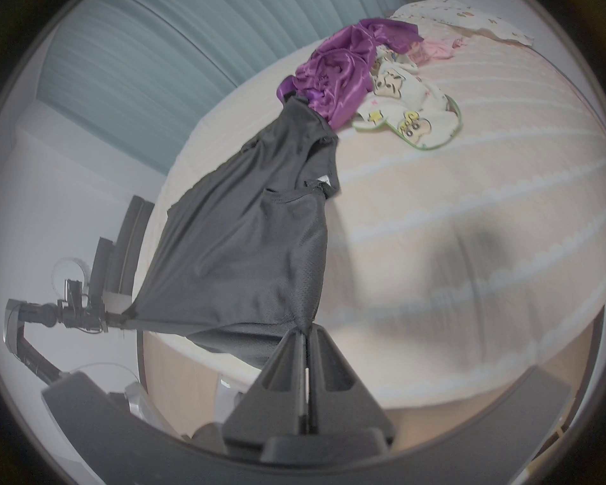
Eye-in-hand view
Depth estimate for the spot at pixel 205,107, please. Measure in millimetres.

roughly 1153 millimetres

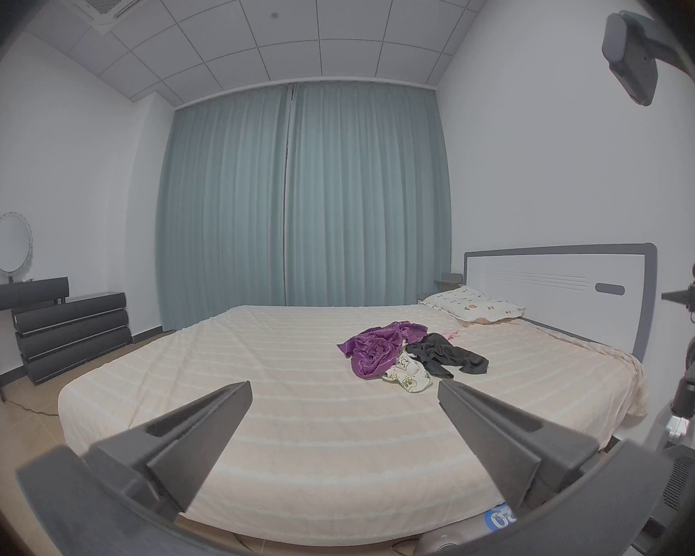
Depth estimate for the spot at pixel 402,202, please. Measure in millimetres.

roughly 1945 millimetres

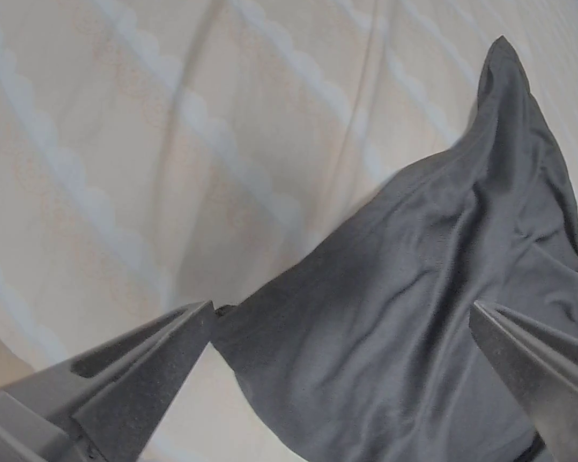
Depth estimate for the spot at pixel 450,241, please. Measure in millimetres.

roughly 184 millimetres

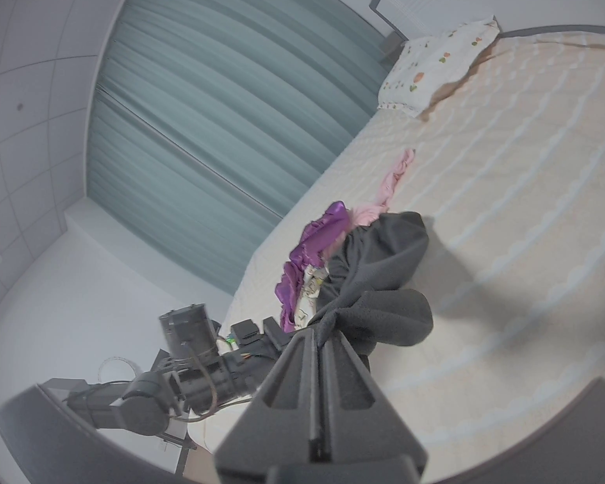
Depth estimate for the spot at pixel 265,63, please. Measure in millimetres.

roughly 1136 millimetres

